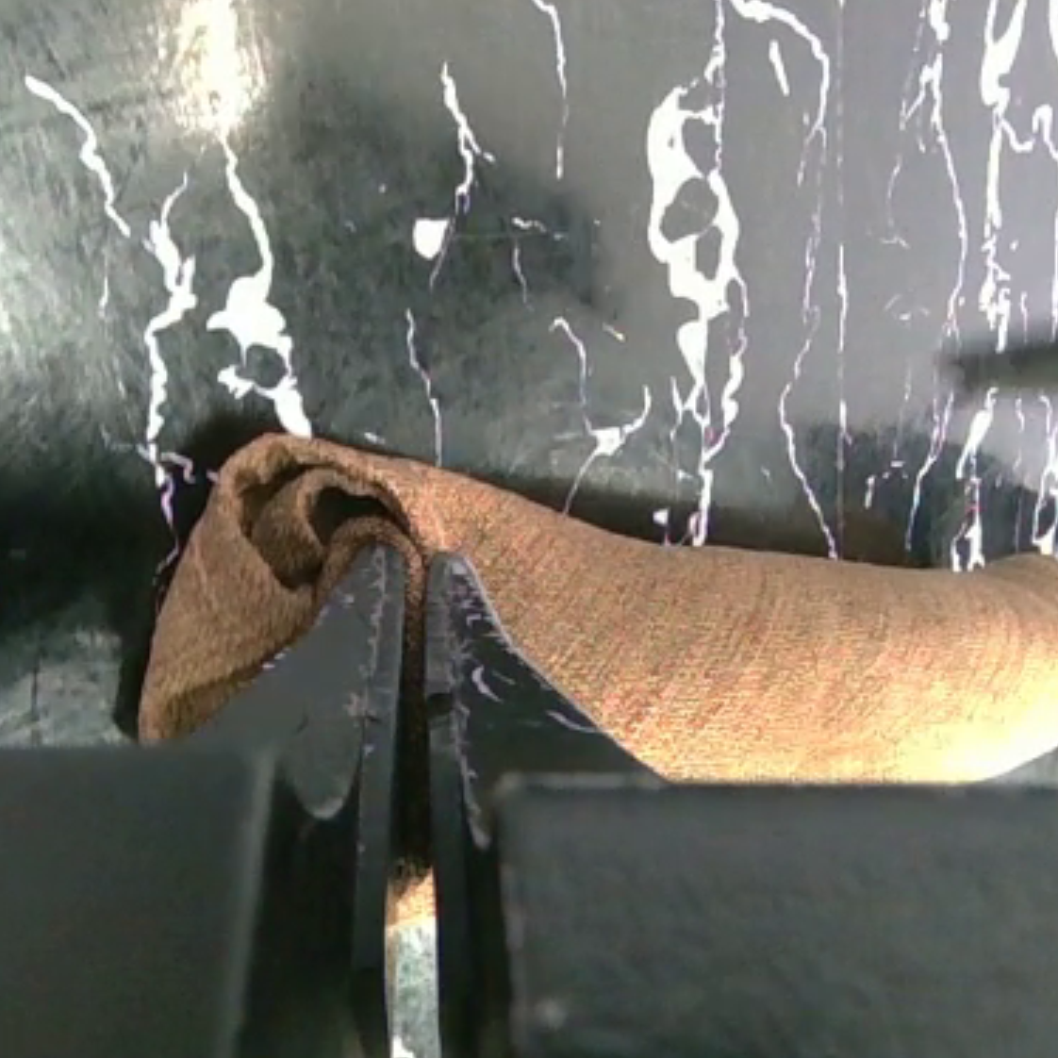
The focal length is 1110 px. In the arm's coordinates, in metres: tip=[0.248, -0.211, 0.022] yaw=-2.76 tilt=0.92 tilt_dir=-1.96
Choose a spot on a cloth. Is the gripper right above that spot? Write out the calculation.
Cloth: pixel (731, 663)
Where the gripper would land: (422, 574)
Offset right in the picture ≈ 0.055 m
Offset up in the picture ≈ -0.026 m
Picture right, in the arm's axes = (cos(yaw), sin(yaw)) = (cos(-2.76), sin(-2.76)) = (-0.928, -0.372)
Picture up, in the arm's axes = (-sin(yaw), cos(yaw)) = (0.372, -0.928)
Move = offset right * picture right + offset up * picture up = 0.055 * (-0.928, -0.372) + (-0.026) * (0.372, -0.928) = (-0.061, 0.004) m
Goal = tip + move = (0.248, -0.211) + (-0.061, 0.004) = (0.187, -0.207) m
Length of the move = sqrt((-0.061)^2 + 0.004^2) = 0.061 m
Lined up (within 0.02 m)? 0.061 >= 0.02, so no
